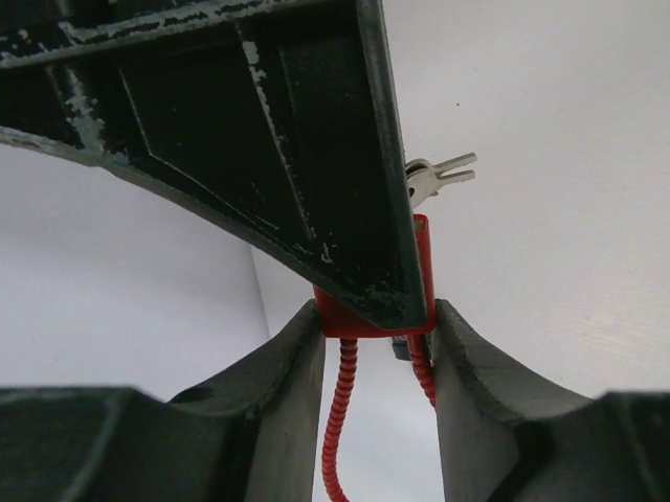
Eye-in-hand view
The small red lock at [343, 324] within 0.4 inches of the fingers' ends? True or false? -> False.
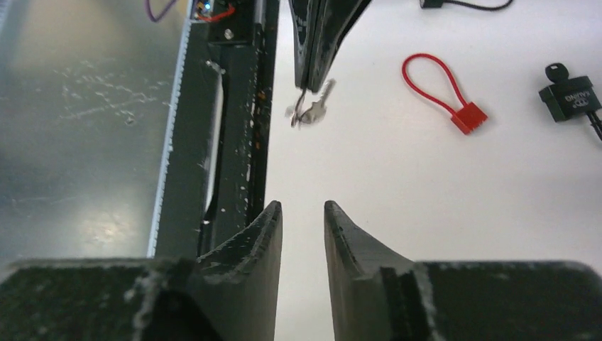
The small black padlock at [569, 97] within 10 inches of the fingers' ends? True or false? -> False.
